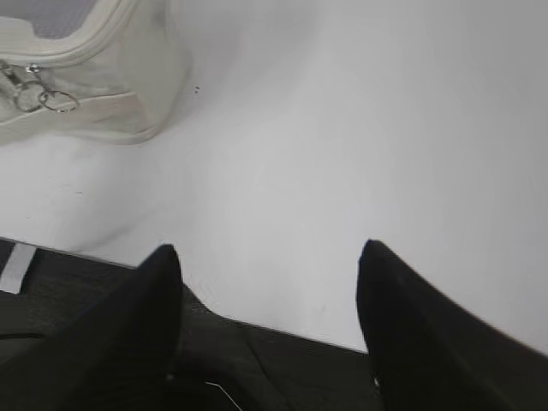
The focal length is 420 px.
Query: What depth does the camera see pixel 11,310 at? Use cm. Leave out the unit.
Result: 108.4
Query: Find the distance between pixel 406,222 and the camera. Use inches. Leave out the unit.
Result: 15.3
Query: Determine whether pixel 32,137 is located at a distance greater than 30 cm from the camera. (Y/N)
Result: Y
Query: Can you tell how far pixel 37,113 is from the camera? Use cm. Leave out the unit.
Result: 35.9
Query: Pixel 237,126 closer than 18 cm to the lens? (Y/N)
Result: N
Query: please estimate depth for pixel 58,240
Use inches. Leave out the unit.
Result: 15.8
